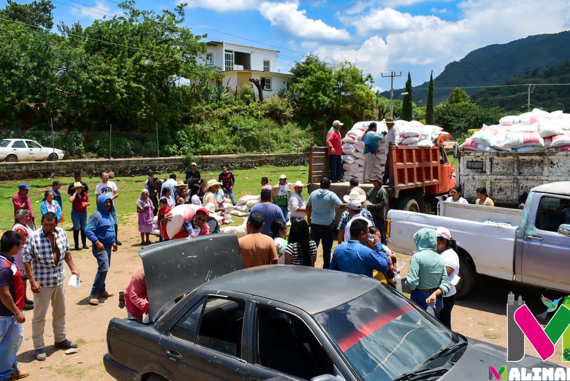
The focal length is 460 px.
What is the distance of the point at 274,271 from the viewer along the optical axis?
13.2ft

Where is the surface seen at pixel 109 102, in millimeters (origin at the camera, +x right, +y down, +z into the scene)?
(-9853, -4953, 25234)

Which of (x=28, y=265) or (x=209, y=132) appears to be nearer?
(x=28, y=265)

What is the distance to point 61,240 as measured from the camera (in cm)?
536

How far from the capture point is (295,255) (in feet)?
19.9

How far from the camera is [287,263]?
6.08 metres

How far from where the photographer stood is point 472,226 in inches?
267

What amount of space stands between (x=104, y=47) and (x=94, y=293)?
24.4 m

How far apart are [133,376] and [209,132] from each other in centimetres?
2697

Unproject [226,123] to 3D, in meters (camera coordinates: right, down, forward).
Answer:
(-4.25, -4.89, 32.97)

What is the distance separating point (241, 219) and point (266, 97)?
104 feet

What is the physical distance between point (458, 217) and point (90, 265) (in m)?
6.95

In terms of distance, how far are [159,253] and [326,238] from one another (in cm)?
389

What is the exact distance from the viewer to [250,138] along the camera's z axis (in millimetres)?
31630

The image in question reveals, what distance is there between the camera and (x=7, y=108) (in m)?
23.4

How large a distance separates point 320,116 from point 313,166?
3087cm

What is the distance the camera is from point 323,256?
25.9 ft

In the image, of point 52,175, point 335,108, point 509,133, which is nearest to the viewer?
point 509,133

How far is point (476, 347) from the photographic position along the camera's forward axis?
354cm

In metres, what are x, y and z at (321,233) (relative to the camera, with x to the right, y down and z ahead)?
(0.61, 0.74, 7.85)

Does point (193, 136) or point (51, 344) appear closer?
point (51, 344)

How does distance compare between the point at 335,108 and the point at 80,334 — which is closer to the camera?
the point at 80,334

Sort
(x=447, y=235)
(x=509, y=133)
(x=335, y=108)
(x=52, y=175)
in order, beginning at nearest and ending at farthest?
1. (x=447, y=235)
2. (x=509, y=133)
3. (x=52, y=175)
4. (x=335, y=108)
